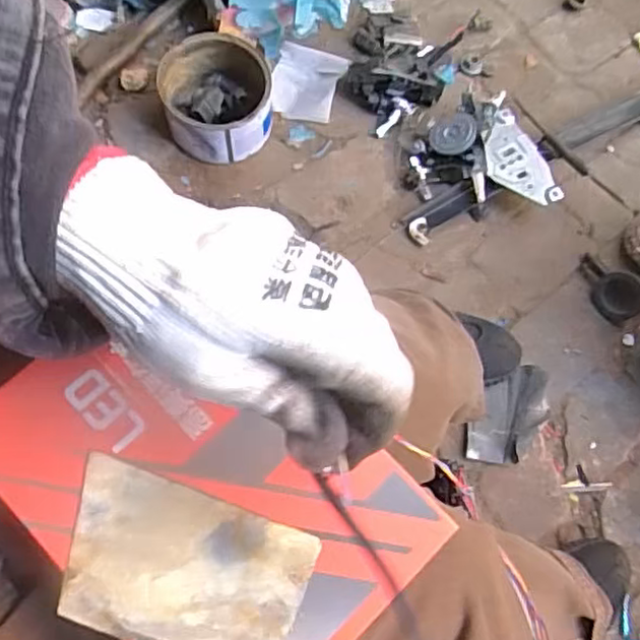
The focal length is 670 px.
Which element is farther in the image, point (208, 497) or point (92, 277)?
point (208, 497)

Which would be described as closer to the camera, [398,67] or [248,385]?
[248,385]

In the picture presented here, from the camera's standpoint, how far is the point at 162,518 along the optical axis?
326mm

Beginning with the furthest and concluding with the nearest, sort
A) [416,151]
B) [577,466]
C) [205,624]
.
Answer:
[416,151], [577,466], [205,624]

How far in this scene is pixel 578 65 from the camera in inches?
42.23

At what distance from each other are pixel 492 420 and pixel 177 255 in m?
0.701

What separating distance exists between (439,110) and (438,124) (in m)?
0.031

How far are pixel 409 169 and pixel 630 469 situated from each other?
521mm

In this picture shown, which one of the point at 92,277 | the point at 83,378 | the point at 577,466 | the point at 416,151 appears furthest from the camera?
the point at 416,151

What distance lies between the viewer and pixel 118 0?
1078mm

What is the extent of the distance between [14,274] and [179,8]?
0.942 m

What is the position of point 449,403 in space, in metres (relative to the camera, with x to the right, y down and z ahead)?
(0.087, 0.056, 0.443)

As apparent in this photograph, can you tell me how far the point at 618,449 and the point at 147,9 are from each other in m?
0.953

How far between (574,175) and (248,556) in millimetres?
858

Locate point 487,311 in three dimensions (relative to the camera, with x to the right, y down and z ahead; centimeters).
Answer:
(23.2, -1.2, 92.5)

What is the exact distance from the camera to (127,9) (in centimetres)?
108.6

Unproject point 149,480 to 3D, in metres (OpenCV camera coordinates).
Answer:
(-0.084, 0.079, 0.332)

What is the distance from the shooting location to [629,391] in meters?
0.902

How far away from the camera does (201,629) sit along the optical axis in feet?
1.020

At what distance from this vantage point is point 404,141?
40.19 inches

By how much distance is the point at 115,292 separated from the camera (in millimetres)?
239

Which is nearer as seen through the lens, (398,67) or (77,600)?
(77,600)

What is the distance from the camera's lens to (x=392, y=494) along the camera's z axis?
335 millimetres
